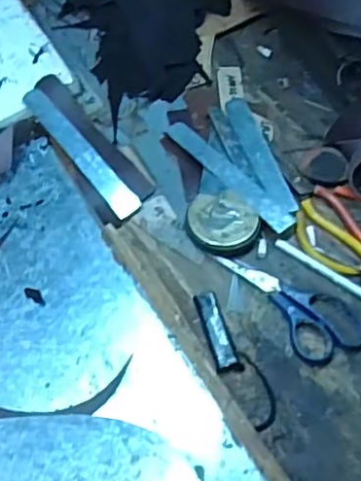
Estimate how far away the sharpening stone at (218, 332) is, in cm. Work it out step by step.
Endpoints: (204, 292), (231, 371)
Actual size ≈ 8.3 cm
Size in pixels = √((231 − 204)² + (371 − 292)²) = 83 px
Focal length ≈ 590 px
Distance from the camera = focal length × actual size / size in pixels = 590 × 8.3 / 83 = 59.0 cm
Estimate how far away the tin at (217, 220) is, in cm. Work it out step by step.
Endpoints: (184, 224), (260, 224)
Actual size ≈ 8.3 cm
Size in pixels = 260 − 184 = 76 px
Distance from the camera = focal length × actual size / size in pixels = 590 × 8.3 / 76 = 64.4 cm
